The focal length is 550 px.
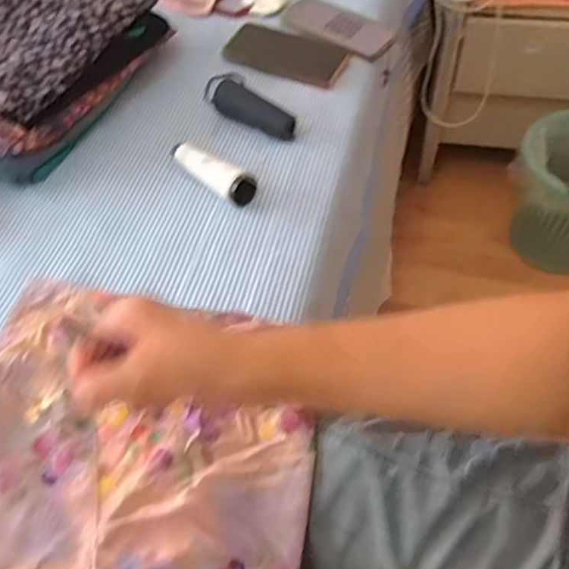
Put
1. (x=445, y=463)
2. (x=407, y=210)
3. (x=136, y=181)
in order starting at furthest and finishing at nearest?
(x=407, y=210), (x=136, y=181), (x=445, y=463)

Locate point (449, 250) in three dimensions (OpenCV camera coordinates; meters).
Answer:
(0.348, -0.073, 1.169)

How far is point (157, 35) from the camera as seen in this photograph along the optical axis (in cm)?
70.0

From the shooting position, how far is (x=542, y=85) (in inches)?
41.51

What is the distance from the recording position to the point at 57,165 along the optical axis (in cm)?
61.0

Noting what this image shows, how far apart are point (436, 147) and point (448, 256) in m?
0.26

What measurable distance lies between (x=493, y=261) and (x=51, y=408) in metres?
0.95

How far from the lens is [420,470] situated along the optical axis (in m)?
0.41

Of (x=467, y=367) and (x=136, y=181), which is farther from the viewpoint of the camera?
(x=136, y=181)

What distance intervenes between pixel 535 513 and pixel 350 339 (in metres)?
0.19

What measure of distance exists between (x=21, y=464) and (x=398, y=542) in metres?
0.29

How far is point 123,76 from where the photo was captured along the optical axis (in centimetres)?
66.6

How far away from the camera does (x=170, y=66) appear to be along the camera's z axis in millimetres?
715

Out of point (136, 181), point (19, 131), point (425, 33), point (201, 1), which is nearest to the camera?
point (19, 131)

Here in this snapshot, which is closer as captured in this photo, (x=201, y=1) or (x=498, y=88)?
(x=201, y=1)

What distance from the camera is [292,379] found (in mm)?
340

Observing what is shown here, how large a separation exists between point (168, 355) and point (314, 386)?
0.09 meters

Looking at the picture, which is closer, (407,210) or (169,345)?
(169,345)

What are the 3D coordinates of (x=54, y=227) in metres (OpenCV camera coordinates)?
(-0.247, -0.061, 0.575)

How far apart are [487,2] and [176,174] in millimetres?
697

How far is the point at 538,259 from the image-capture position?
113.0cm

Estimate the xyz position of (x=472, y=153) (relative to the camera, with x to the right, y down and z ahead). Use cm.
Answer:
(41.6, -29.2, 122.6)

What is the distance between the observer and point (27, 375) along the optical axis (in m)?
0.45
